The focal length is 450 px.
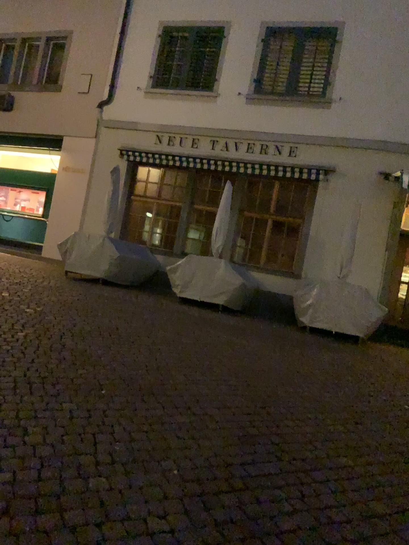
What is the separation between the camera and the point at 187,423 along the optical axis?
10.0ft

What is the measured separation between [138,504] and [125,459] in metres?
0.38

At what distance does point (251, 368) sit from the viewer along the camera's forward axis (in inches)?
183

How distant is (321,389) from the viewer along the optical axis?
14.2 feet

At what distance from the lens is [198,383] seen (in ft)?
12.9

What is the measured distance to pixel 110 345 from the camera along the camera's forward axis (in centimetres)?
452

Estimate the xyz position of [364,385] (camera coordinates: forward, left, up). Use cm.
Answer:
(472, -167, -124)

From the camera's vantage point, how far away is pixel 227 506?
2.19m

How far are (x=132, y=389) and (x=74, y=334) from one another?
136 centimetres

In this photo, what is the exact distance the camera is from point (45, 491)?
6.70 feet

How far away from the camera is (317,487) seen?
252 cm

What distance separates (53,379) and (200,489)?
5.12 ft

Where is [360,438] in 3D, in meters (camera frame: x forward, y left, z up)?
(3.31, -1.14, -1.26)

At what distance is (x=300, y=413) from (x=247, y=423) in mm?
606

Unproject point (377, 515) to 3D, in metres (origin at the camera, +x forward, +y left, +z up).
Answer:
(2.36, -0.90, -1.30)

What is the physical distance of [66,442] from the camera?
98.6 inches
